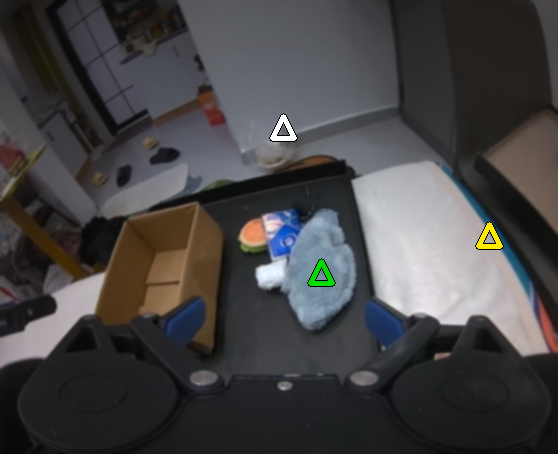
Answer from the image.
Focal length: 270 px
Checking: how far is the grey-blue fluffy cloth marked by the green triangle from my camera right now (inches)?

12.0 inches.

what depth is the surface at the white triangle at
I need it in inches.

48.9 inches.

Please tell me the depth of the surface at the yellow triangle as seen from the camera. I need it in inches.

12.0 inches.

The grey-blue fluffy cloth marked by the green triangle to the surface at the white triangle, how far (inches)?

42.3 inches.

